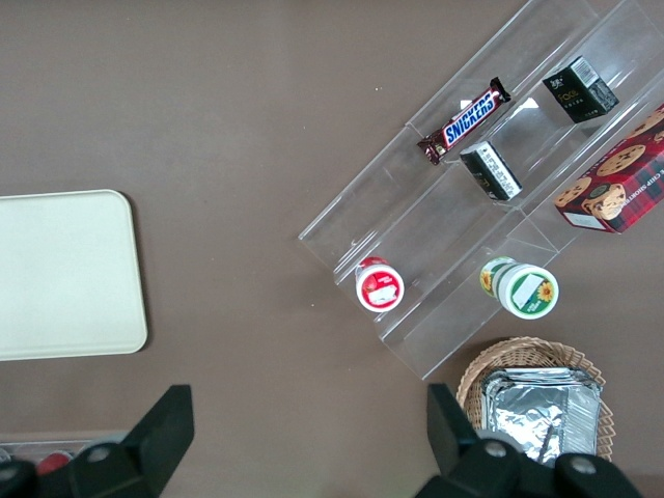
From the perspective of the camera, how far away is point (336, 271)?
626 mm

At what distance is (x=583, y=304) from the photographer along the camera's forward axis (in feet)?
2.108

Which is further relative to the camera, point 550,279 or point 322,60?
point 322,60

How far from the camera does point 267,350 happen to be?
0.650m

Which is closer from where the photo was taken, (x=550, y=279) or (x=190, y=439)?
(x=190, y=439)

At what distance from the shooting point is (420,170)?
1.979 ft

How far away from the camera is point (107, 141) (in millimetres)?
605

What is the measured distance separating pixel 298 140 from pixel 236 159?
0.096 meters

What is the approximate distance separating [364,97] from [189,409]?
53.6 centimetres

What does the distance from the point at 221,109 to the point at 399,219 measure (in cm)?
30.5

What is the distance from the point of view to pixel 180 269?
632mm

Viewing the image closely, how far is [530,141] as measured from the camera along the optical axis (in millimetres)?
593

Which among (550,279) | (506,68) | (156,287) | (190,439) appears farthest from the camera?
(156,287)

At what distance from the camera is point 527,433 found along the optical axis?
613 mm

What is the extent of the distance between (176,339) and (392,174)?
420mm

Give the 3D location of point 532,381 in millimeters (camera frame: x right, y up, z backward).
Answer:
(283, -197, -602)

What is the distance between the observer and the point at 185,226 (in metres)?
0.623

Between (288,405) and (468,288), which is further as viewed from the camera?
(288,405)

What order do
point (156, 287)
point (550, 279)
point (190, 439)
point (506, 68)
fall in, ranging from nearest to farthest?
point (190, 439) → point (550, 279) → point (506, 68) → point (156, 287)

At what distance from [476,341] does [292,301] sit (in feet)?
0.987

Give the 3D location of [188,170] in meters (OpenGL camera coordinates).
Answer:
(-0.222, 0.112, -0.610)

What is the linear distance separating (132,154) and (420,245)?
447mm

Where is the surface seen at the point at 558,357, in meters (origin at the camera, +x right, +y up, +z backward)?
(0.332, -0.169, -0.625)
